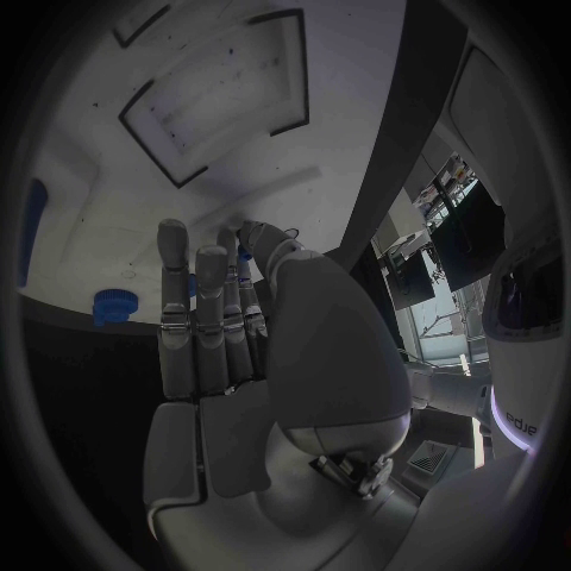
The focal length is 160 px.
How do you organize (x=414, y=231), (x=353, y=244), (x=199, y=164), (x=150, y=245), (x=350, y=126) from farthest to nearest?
(x=414, y=231)
(x=353, y=244)
(x=150, y=245)
(x=350, y=126)
(x=199, y=164)

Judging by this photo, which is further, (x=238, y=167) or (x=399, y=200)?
(x=399, y=200)

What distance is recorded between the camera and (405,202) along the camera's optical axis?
115.7 cm

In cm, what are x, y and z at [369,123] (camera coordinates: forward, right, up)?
(8.0, 6.1, 9.0)

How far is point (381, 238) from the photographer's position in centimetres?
126.8

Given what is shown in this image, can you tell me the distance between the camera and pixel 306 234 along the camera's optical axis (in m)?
0.181

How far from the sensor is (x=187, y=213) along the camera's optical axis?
0.326ft

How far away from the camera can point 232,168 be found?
0.086 meters

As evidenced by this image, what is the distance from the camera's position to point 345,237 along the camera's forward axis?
0.789ft

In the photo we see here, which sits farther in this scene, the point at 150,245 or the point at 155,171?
the point at 150,245

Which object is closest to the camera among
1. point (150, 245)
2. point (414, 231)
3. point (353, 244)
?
point (150, 245)

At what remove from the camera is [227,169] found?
8.6 cm

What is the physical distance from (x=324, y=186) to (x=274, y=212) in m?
0.046

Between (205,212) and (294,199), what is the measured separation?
7.0 cm

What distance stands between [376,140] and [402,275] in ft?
5.337

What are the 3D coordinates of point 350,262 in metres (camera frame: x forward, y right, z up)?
(0.377, 0.172, 0.044)

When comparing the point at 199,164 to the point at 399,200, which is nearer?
the point at 199,164

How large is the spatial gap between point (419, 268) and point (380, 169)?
57.89 inches

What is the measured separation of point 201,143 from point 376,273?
1.435 metres

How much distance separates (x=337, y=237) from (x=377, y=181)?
0.093 meters

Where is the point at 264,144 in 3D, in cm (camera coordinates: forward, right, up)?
(7.9, -1.0, 6.5)

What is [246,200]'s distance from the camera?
107 millimetres

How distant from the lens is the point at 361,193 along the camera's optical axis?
0.153 meters
